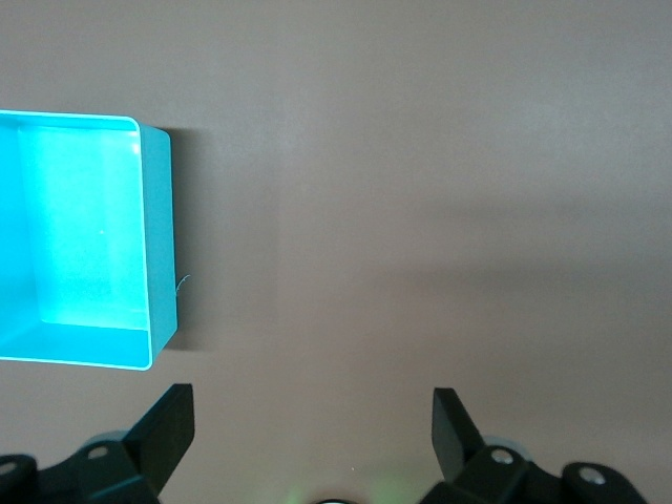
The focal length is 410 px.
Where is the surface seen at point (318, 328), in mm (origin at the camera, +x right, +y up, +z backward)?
(-31, -109, -619)

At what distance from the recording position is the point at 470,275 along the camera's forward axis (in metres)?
0.590

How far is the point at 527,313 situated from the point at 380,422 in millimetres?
285

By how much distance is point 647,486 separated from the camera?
2.154 feet

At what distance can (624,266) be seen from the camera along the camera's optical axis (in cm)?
57.6

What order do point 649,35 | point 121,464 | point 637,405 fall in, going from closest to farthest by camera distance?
point 121,464, point 649,35, point 637,405

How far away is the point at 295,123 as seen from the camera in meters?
0.553

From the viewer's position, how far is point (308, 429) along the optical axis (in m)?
0.661

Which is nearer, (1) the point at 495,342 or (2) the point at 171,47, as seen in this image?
(2) the point at 171,47

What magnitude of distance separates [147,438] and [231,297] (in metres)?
0.511

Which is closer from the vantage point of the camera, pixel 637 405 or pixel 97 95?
pixel 97 95

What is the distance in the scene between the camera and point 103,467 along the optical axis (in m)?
0.100

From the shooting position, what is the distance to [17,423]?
0.682 meters

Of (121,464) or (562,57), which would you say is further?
(562,57)

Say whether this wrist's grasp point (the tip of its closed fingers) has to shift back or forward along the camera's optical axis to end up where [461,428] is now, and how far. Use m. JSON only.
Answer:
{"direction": "back", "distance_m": 0.045}

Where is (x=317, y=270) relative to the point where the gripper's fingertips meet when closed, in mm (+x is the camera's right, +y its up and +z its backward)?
(-22, 42, -434)

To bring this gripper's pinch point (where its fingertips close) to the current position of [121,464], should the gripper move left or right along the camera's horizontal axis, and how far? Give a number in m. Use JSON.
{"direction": "left", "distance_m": 0.045}

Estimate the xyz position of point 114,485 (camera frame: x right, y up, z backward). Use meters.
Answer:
(-0.050, -0.051, -0.089)

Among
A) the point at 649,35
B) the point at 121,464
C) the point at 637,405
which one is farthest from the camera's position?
the point at 637,405

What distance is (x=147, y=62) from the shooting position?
54.3 centimetres

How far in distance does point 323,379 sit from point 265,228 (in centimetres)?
25.3

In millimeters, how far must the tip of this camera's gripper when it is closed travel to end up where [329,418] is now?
529

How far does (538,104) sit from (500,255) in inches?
8.18

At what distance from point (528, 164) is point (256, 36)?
1.317 ft

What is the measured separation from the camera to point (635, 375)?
614 millimetres

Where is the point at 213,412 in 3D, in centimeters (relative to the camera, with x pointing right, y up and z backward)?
(-20.5, -25.4, -66.2)

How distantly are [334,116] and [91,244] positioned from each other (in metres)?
0.408
